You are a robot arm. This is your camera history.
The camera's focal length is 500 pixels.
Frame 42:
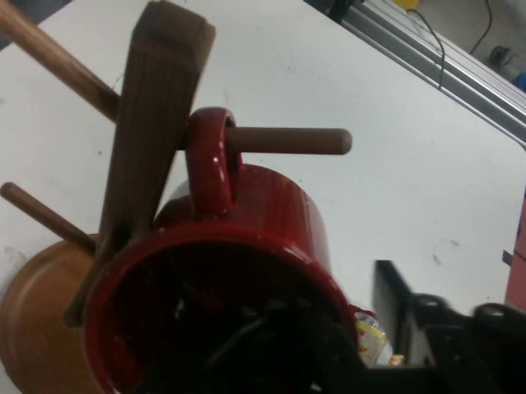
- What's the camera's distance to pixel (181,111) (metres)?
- about 0.154 meters
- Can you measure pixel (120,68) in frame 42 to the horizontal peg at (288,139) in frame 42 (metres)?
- about 0.418 meters
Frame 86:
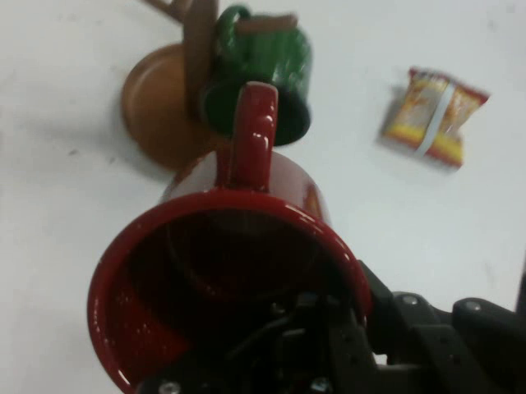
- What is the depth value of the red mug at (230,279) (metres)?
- about 0.210 meters
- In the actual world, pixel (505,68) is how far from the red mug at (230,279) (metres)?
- about 0.486 meters
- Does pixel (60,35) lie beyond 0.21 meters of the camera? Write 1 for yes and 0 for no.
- 1
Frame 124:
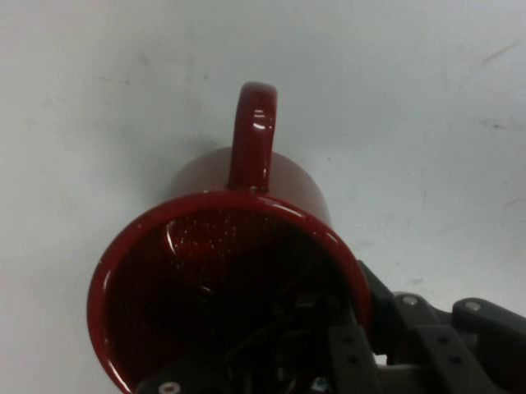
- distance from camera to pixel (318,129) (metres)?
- about 0.280 meters
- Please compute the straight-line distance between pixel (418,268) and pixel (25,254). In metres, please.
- about 0.242 meters
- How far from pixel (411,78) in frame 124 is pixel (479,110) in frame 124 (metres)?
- about 0.040 meters
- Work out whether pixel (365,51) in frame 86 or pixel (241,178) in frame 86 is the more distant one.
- pixel (365,51) in frame 86
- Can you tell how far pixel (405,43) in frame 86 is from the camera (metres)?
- about 0.557 meters
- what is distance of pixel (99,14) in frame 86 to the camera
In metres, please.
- about 0.519 meters
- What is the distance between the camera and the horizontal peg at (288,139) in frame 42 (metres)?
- about 0.174 meters
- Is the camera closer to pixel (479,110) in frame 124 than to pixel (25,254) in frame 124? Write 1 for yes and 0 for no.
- 1
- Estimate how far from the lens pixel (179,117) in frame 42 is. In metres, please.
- about 0.155 meters
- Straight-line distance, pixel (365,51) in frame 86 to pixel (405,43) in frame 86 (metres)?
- about 0.048 meters
